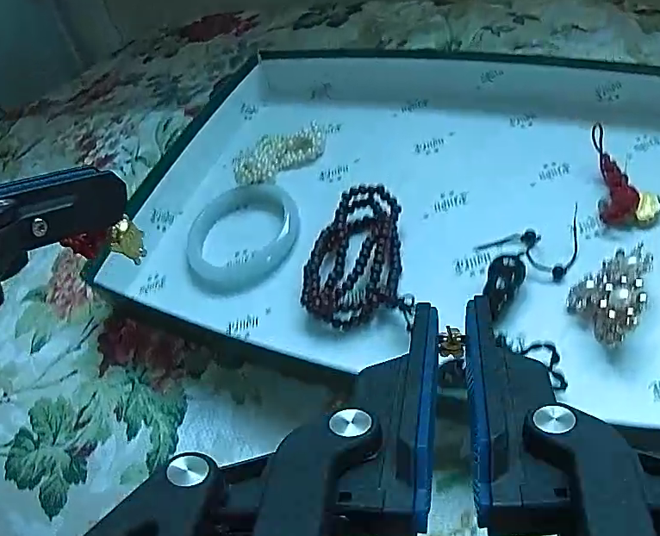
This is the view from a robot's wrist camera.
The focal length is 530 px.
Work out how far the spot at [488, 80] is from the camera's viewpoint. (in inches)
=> 11.8 in
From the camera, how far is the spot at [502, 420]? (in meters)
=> 0.077 m
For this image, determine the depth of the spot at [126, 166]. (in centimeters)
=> 39.4 cm
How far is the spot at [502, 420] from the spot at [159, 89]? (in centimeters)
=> 50.8 cm
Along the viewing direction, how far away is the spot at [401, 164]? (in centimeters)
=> 30.0 cm
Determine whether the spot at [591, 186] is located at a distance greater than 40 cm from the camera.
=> No
